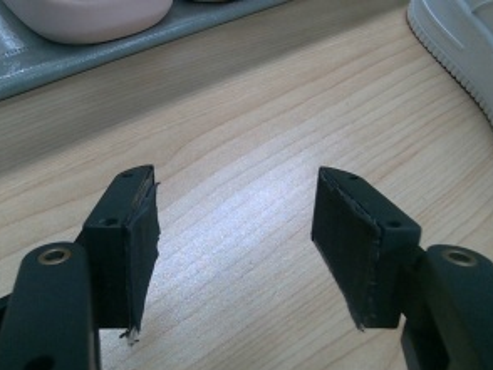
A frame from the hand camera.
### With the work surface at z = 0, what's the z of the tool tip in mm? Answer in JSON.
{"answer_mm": 60}

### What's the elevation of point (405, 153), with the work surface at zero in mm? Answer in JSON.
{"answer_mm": 0}

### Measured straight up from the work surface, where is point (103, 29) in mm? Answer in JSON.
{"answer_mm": 21}

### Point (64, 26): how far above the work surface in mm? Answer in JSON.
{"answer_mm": 22}

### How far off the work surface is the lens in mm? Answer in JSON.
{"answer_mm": 149}

